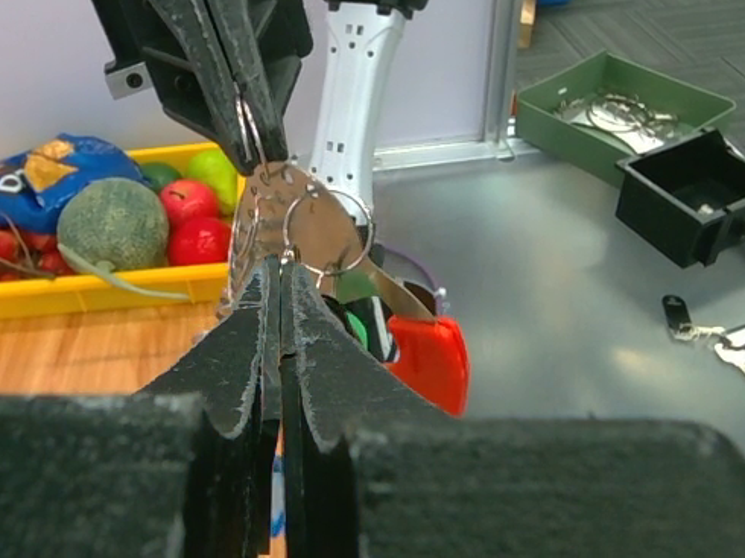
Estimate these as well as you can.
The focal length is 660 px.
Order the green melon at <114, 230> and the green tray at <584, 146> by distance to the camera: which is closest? The green melon
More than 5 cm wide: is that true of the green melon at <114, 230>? Yes
